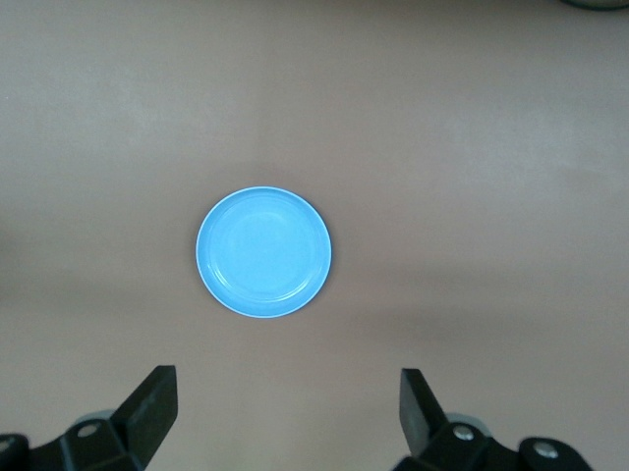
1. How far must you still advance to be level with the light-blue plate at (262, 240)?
16.4 in
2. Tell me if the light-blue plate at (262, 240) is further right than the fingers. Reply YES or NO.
NO
